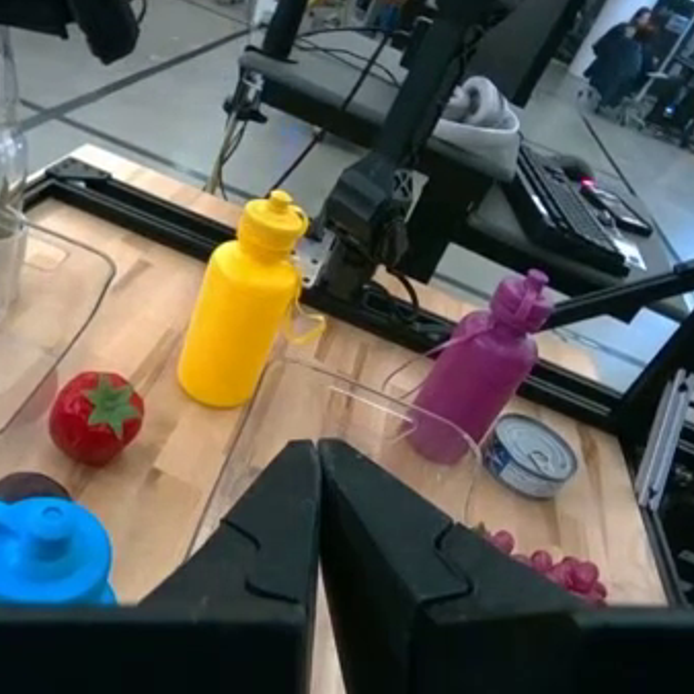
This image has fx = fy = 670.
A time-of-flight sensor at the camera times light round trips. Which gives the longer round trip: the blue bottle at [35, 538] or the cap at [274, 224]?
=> The cap.
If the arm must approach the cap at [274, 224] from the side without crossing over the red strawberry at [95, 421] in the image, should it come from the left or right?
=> Right.
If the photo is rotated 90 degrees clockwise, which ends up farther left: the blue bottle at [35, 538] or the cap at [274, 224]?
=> The blue bottle.
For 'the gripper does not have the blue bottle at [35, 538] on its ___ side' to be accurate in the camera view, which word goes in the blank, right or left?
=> Right.
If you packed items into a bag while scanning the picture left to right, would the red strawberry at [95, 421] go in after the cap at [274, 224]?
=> No.
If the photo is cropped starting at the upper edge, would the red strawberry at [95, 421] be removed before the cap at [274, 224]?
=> No.
